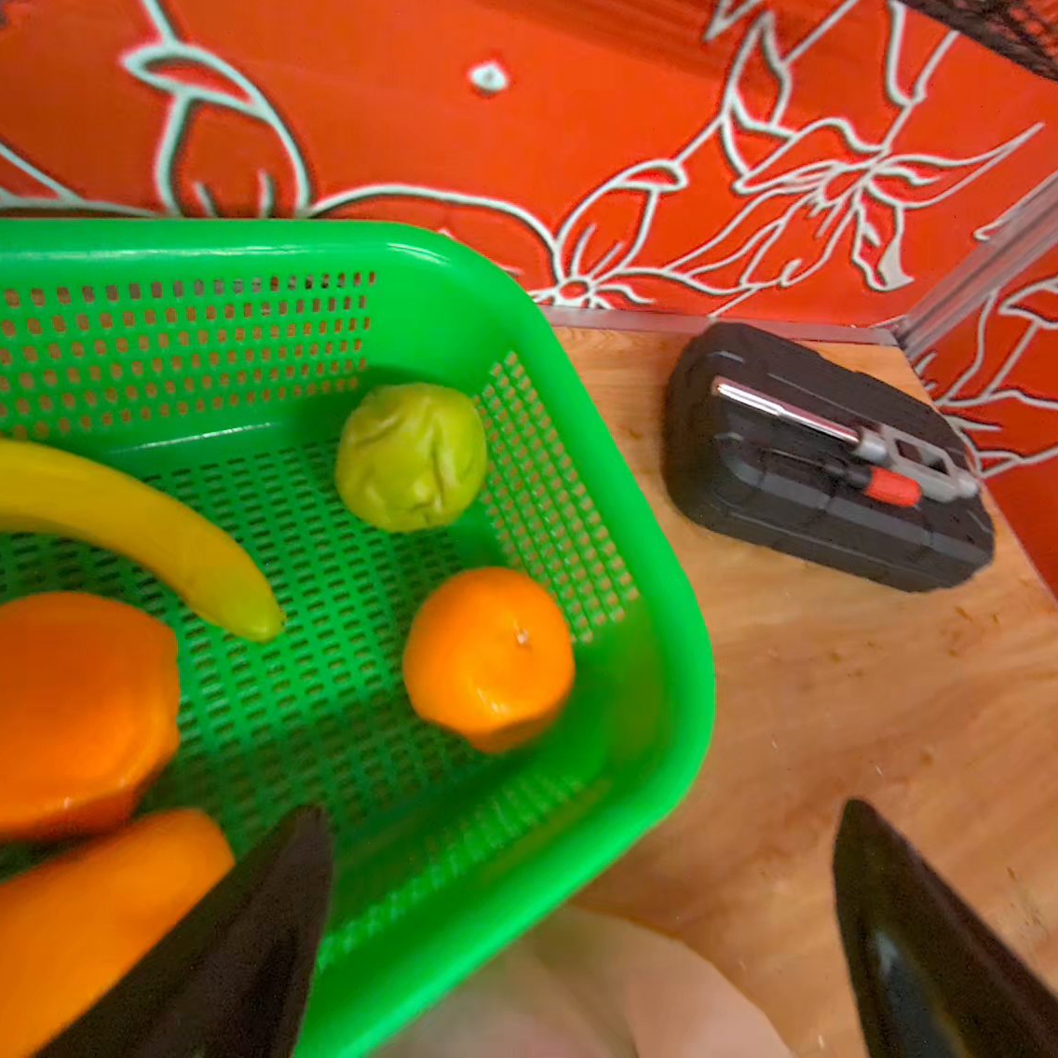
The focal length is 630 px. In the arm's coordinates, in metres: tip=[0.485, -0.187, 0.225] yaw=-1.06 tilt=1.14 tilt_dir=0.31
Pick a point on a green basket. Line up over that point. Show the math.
Green basket: pixel (250, 250)
Going straight down, the gripper lands at: (394, 908)
Gap right in the picture ≈ -0.100 m
Gap up in the picture ≈ 0.208 m
Picture right, in the arm's axes = (cos(yaw), sin(yaw)) = (cos(-1.06), sin(-1.06)) = (0.489, -0.872)
Picture up, in the arm's axes = (-sin(yaw), cos(yaw)) = (0.872, 0.489)
Move = gap right × picture right + gap up × picture up = -0.100 × (0.489, -0.872) + 0.208 × (0.872, 0.489) = (0.132, 0.189) m
Goal = tip + move = (0.485, -0.187) + (0.132, 0.189) = (0.617, 0.002) m
Length of the move = √(0.132² + 0.189²) = 0.231 m
Lined up to begin with (within 0.02 m)? 0.231 ≥ 0.02, so no
